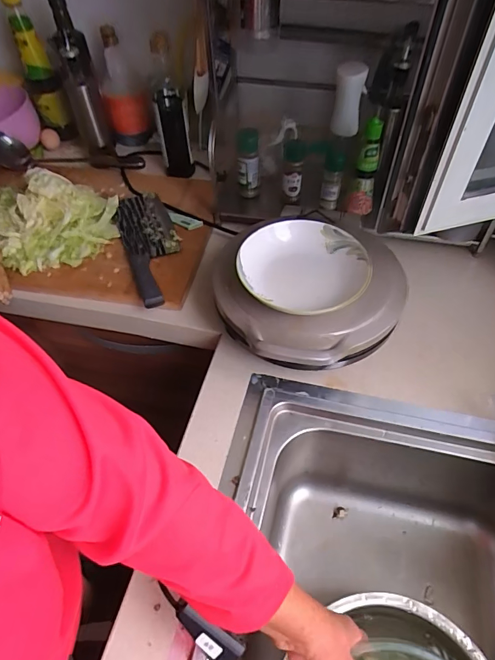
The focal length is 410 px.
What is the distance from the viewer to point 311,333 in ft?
1.771

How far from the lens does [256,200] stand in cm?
85.7

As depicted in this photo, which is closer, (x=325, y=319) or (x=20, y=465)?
(x=20, y=465)

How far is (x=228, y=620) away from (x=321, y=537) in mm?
347

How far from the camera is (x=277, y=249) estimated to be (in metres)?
0.597

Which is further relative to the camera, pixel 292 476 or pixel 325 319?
pixel 292 476

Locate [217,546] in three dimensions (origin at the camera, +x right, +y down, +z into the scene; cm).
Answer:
(-2.3, 16.6, 30.6)

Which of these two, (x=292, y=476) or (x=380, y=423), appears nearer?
(x=380, y=423)

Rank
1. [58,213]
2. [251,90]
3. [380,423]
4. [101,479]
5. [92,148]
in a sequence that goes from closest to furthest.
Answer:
[101,479], [380,423], [58,213], [251,90], [92,148]

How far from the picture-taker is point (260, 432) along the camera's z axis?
0.543m

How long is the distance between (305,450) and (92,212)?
0.562m

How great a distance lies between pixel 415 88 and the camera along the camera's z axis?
0.450 meters

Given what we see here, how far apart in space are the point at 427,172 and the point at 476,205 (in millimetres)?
74

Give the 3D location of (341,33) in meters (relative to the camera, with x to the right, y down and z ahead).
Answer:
(0.172, -0.533, 0.779)

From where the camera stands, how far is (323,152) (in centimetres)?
75.4

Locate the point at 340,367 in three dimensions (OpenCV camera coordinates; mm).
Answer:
(130, 53, 569)

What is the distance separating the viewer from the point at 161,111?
0.922m

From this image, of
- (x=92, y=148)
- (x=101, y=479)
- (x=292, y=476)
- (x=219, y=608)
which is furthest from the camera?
(x=92, y=148)

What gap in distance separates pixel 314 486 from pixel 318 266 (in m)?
0.363

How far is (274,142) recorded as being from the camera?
83.7 centimetres

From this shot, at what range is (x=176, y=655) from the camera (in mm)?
392

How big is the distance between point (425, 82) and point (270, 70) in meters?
0.434

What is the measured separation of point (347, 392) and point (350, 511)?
0.746 feet
